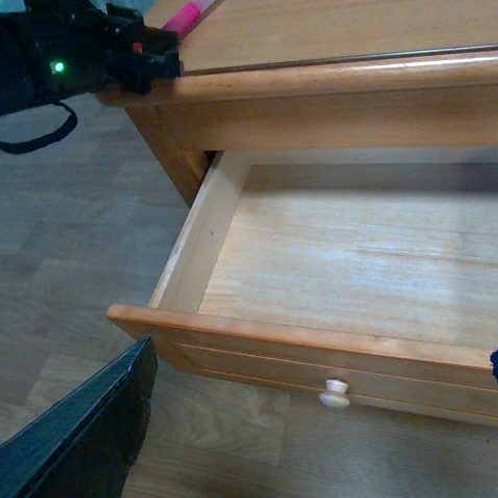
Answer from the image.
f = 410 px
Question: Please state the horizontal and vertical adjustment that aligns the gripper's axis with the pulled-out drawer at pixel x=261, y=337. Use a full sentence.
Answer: The alignment correction needed for the pulled-out drawer at pixel x=261, y=337 in the gripper frame is 2.4 cm to the left and 13.2 cm down.

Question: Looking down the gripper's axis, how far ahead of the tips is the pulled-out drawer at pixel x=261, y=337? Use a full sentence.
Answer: Along the gripper's pointing direction, the pulled-out drawer at pixel x=261, y=337 lies ahead of the fingertips by 15.3 cm.

